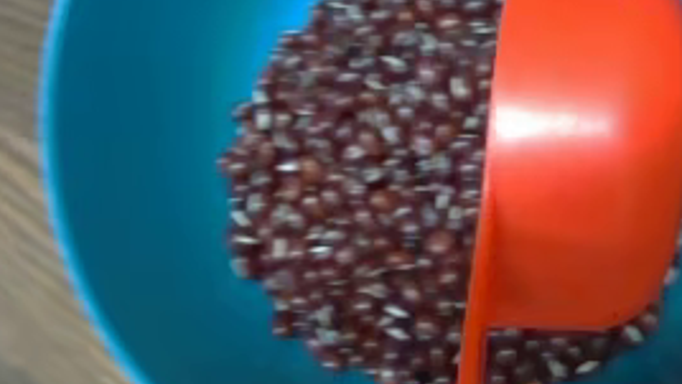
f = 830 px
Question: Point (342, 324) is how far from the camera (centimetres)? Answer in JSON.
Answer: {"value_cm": 20.8}

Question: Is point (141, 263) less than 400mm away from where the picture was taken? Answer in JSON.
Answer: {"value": true}

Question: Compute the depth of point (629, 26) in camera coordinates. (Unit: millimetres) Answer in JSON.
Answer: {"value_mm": 114}

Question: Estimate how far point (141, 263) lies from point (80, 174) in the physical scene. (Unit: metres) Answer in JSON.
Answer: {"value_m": 0.023}

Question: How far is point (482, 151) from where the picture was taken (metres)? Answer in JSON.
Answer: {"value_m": 0.206}

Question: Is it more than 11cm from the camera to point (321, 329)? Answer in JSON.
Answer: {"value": true}

